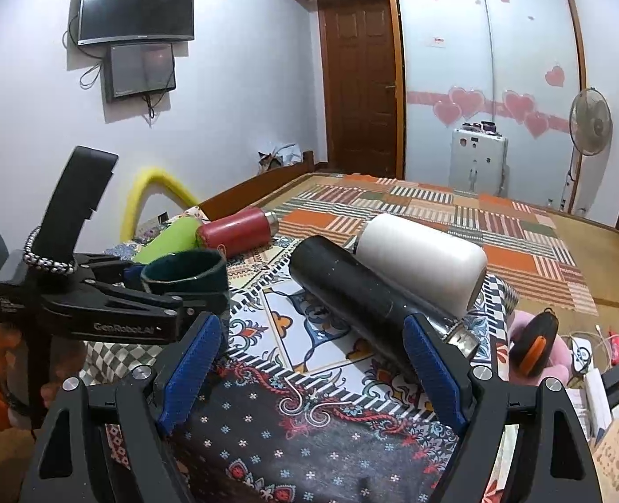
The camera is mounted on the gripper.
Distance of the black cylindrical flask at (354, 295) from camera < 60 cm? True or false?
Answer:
true
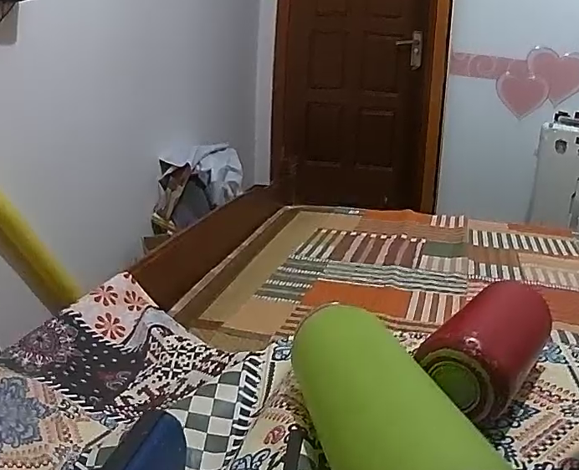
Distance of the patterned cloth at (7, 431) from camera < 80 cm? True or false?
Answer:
true
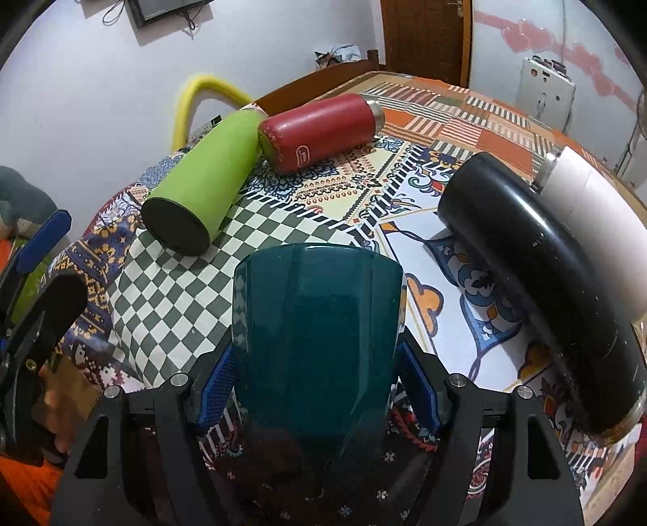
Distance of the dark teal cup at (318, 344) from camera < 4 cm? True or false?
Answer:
false
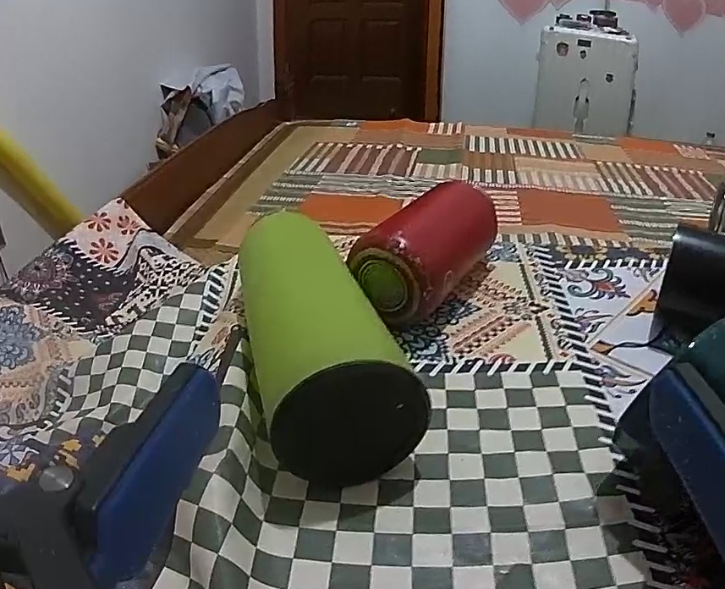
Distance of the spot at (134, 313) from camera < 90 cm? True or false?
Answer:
true
